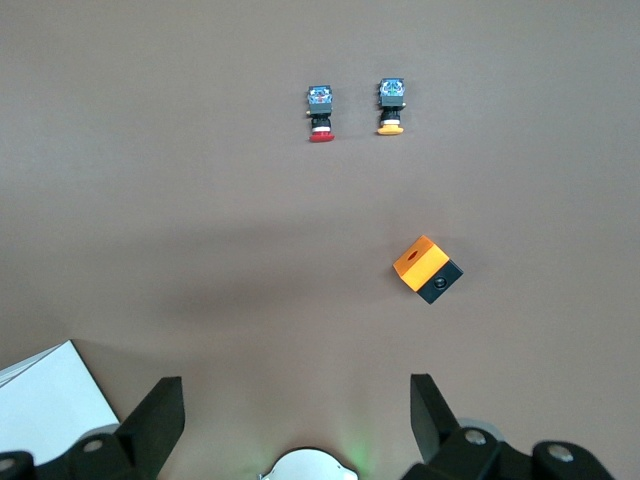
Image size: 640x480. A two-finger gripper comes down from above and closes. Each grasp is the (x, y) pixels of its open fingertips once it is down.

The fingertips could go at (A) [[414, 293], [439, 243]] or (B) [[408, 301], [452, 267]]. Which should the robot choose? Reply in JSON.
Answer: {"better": "A", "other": "finger_hits_object"}

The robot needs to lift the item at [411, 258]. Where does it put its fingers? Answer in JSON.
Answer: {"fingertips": [[407, 288], [446, 249]]}

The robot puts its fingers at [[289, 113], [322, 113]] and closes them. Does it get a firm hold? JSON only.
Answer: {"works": false, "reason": "finger_hits_object"}

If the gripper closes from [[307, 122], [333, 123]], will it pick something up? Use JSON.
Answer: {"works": true}

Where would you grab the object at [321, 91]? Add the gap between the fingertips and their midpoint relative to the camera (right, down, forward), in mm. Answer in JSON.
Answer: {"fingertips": [[303, 115], [337, 114]], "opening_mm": 53, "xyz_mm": [-3, -194, 594]}

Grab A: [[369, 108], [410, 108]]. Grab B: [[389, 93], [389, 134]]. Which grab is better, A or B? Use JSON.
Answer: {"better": "A", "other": "finger_hits_object"}

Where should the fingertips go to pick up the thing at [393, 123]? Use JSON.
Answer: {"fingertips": [[372, 108], [408, 108]]}

